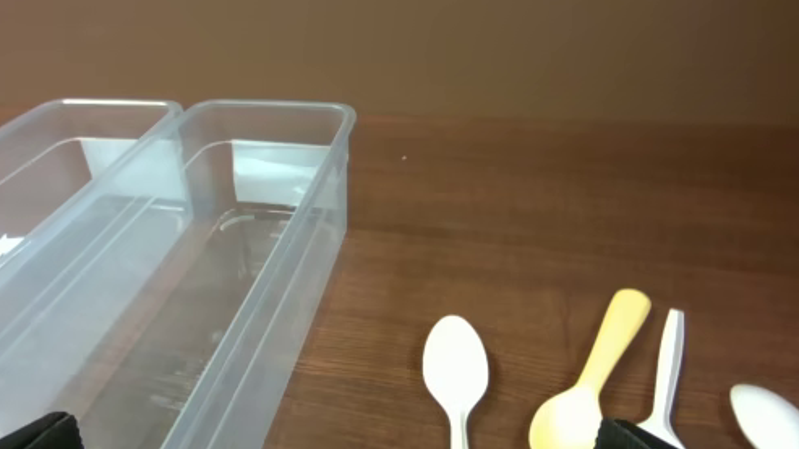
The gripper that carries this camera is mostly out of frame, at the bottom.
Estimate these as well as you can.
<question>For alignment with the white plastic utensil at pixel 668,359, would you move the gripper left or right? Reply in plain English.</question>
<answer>For alignment with the white plastic utensil at pixel 668,359, the direction of travel is right.</answer>
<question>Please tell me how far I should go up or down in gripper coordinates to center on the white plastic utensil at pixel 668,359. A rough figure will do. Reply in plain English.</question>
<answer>The up/down move of the end effector in its own frame that lines it up with the white plastic utensil at pixel 668,359 is 11 centimeters down.</answer>
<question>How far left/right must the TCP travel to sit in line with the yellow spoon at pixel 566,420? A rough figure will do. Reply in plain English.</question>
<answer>The lateral move that lines the hand up with the yellow spoon at pixel 566,420 is 11 centimeters to the right.</answer>
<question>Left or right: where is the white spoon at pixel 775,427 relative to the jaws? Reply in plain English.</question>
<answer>For alignment with the white spoon at pixel 775,427, the direction of travel is right.</answer>
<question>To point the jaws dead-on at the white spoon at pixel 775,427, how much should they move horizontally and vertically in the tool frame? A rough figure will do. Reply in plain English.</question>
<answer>The sideways and vertical offset from the gripper's axis to the white spoon at pixel 775,427 is 22 centimeters to the right and 12 centimeters down.</answer>
